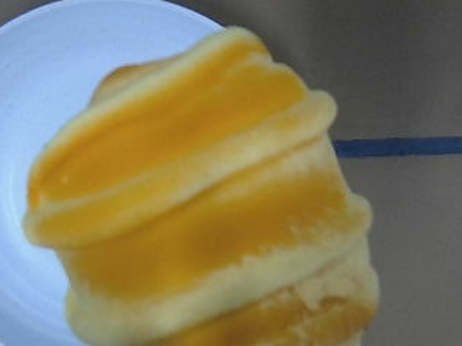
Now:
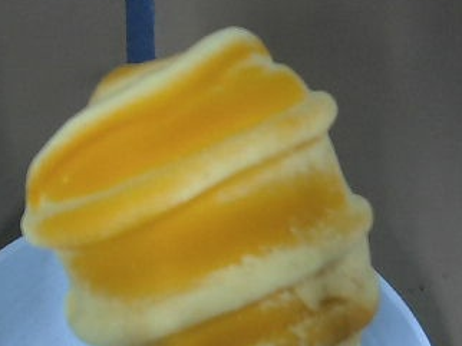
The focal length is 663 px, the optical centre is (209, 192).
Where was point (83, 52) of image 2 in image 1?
out of view
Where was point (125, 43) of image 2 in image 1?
out of view
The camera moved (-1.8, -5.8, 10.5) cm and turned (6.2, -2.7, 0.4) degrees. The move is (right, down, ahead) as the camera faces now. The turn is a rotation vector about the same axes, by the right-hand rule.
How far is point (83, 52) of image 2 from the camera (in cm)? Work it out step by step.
Same point in image 1: out of view, so can't triangulate
Estimated depth ≈ 23.5 cm
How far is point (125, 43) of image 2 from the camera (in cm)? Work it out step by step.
Same point in image 1: out of view, so can't triangulate
Estimated depth ≈ 23.5 cm
